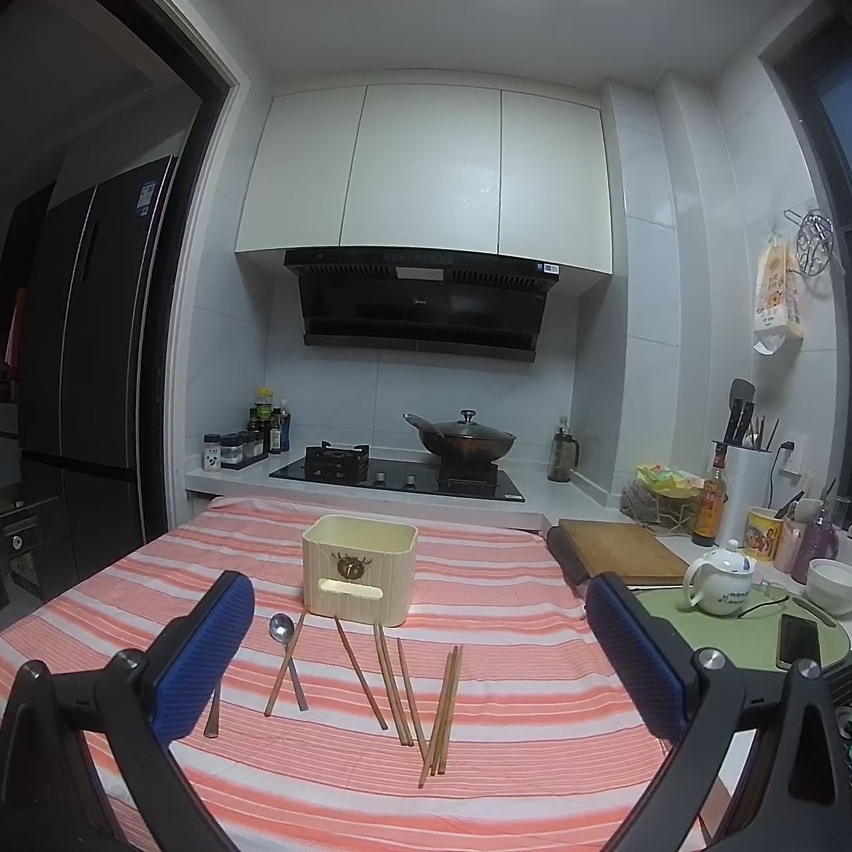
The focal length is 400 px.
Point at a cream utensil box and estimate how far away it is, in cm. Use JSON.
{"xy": [358, 563], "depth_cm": 53.9}
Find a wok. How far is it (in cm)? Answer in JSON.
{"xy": [463, 442], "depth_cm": 116.9}
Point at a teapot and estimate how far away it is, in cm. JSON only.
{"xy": [718, 580], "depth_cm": 42.8}
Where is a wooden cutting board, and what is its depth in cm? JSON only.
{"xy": [630, 551], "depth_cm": 69.0}
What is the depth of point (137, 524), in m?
1.02
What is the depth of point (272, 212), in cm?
112.1
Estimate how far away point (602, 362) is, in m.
1.20
